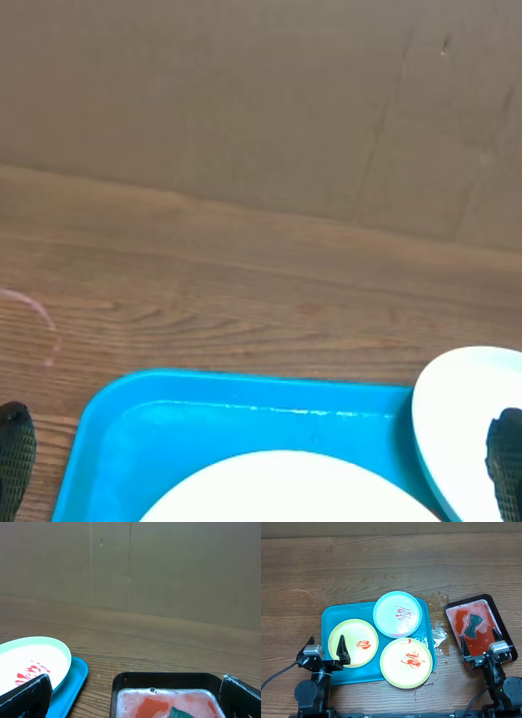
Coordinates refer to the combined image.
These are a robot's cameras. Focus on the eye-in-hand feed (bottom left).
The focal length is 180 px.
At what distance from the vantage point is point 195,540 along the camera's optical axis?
51.5 centimetres

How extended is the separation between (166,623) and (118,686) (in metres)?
0.32

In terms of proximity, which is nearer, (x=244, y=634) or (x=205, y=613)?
(x=244, y=634)

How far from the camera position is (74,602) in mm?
701

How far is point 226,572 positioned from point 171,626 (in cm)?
23.4

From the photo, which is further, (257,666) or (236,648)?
(236,648)

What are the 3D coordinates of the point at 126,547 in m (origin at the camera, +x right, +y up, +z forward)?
(-0.013, 0.237, 0.574)

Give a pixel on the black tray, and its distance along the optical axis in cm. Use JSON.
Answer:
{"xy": [166, 681], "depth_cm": 31.3}

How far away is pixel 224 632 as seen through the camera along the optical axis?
0.54 metres

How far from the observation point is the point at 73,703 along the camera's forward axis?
29.4 cm

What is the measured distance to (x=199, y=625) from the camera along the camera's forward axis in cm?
57.7

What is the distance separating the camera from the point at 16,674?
33.2cm

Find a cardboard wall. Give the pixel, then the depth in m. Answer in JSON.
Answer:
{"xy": [180, 571], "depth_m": 0.559}

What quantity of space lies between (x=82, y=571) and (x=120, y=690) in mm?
477

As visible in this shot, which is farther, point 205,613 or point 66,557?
point 66,557

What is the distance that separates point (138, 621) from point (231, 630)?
0.990 feet

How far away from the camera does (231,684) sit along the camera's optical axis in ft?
0.27

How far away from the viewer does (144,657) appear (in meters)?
0.41

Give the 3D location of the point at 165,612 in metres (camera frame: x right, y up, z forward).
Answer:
(0.125, 0.026, 0.624)
